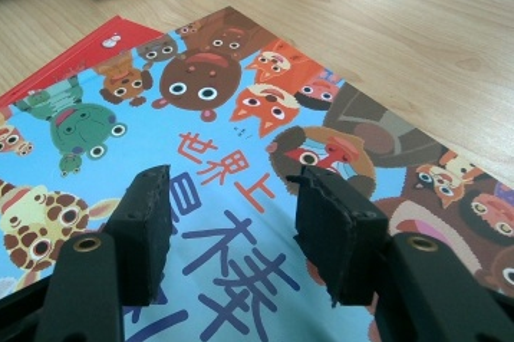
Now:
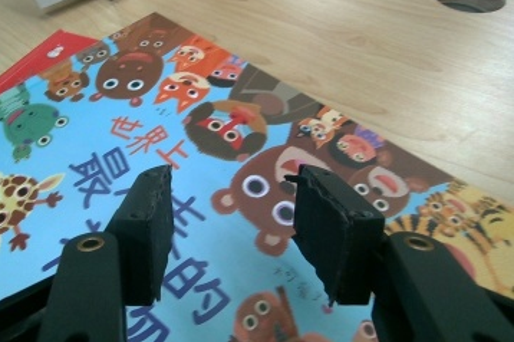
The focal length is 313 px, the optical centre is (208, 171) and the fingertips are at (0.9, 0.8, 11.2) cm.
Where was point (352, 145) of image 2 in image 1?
[492, 210]
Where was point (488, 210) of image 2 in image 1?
out of view
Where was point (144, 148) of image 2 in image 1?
[219, 178]
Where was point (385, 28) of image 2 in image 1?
[506, 49]
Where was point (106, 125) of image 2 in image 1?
[173, 142]
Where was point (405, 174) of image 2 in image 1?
out of view
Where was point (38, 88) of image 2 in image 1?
[92, 84]
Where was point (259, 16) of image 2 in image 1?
[345, 21]
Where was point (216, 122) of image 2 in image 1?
[309, 155]
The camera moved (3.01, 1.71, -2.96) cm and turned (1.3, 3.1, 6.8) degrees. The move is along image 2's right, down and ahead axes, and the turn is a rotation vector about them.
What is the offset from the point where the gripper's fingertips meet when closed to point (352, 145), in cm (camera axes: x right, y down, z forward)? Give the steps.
Match in image 1: (492, 210)
Lens distortion: small
With the camera's turn undone = (492, 210) rotated by (-1.3, -3.1, -6.8) degrees = (466, 184)
Disparity in x = 466 - 352 = 114 px
Pixels from centre = 466 - 208 = 258 px
Depth = (focal length · move right - pixels from centre · move ahead) / disparity = (313 · 3.01 - 258 · (-2.96)) / 114 = (942.13 - (-763.68)) / 114 = 1705.81 / 114 = 15.0 cm
Right of the camera = (x - centre x) · depth / focal length = (352 - 208) · 15.0 / 313 = 6.9 cm
Down from the camera = (y - centre y) · depth / focal length = (145 - 171) · 15.0 / 313 = -1.2 cm
Offset = (right, down, depth) - fingertips = (6.9, -1.2, 15.0) - (0.9, 0.8, 11.2) = (6.0, -2.0, 3.8) cm
Between the fingers? no
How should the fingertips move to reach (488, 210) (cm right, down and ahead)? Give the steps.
Match in image 1: out of view, so can't triangulate
Estimated depth ≈ 12.5 cm
Right of the camera = (x - centre x) · depth / focal length = (488 - 208) · 12.5 / 313 = 11.2 cm
Down from the camera = (y - centre y) · depth / focal length = (210 - 171) · 12.5 / 313 = 1.6 cm
Offset = (right, down, depth) - fingertips = (11.2, 1.6, 12.5) - (0.9, 0.8, 11.2) = (10.3, 0.8, 1.3) cm
Between the fingers? no
